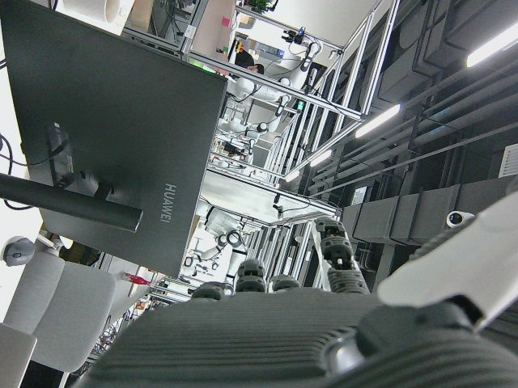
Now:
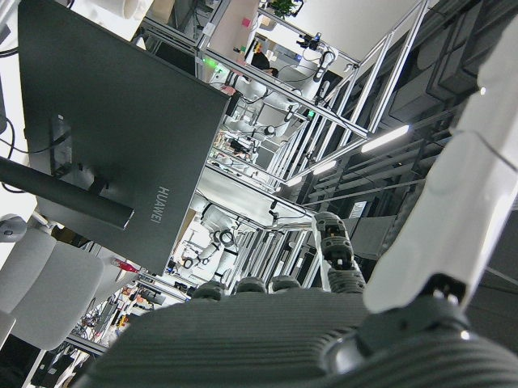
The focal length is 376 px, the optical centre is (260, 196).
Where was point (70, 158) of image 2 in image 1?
[72, 167]
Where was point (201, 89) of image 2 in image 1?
[199, 75]
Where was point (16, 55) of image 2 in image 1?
[5, 68]
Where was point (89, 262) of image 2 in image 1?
[100, 279]
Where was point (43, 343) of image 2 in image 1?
[64, 365]
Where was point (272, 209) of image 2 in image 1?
[276, 203]
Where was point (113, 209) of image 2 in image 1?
[122, 212]
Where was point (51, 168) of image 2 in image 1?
[53, 180]
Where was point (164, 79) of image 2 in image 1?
[159, 69]
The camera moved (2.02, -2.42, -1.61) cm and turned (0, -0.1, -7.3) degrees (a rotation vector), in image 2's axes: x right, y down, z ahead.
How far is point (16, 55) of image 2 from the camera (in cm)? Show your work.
In image 1: (5, 68)
Lens distortion: small
With the camera's turn undone = (5, 68) rotated by (0, 0.1, 7.3) degrees = (24, 37)
Disparity in y = 37 − 55 = -18 px
Pixels from centre = 37 − 196 = -159 px
Depth = (focal length × move down − pixels from centre × move ahead) / disparity = (376 × (-2.42) − (-159) × (-1.61)) / (-18) = (-909.92 − 255.99) / (-18) = -1165.91 / (-18) = 64.8 cm
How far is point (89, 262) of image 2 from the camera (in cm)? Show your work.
In image 1: (100, 279)
Lens distortion: small
With the camera's turn undone = (100, 279) rotated by (0, 0.1, 7.3) degrees = (92, 258)
Disparity in y = 258 − 262 = -4 px, too small to triangulate
Estimated depth ≈ 173.7 cm
